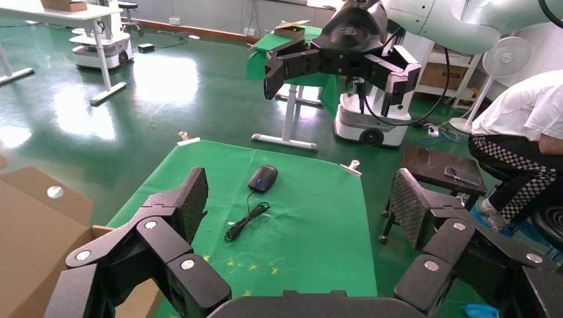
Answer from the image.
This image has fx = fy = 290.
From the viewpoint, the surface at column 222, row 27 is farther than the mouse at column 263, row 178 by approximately 141 inches.
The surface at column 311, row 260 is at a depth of 24 inches.
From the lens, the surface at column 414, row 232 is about 5 inches away.
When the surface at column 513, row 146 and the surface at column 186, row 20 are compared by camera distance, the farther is the surface at column 186, row 20.
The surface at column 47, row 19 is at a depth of 83 inches.
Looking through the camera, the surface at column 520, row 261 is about 4 inches away.
